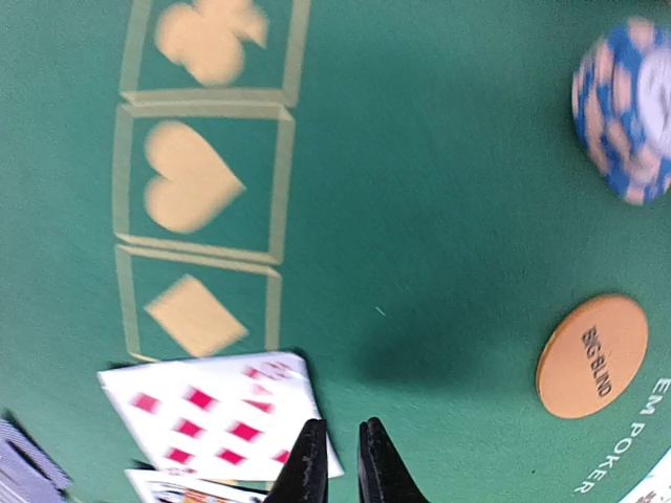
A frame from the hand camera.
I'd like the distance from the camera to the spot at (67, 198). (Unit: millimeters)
102 millimeters or so.
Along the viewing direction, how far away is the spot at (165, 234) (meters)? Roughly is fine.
Maybe 0.10 meters.
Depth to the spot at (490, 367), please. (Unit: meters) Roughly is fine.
That's 0.10 meters.
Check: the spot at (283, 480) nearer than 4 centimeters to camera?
nope
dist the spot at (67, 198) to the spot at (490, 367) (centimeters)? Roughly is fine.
Roughly 16 centimeters in a straight line.
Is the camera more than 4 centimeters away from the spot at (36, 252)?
yep
